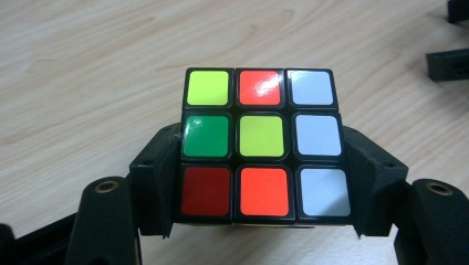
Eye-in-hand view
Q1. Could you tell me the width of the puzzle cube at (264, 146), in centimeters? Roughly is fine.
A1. 6 cm

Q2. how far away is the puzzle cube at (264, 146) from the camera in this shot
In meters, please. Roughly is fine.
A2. 0.09 m

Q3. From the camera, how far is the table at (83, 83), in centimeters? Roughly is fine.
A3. 19 cm

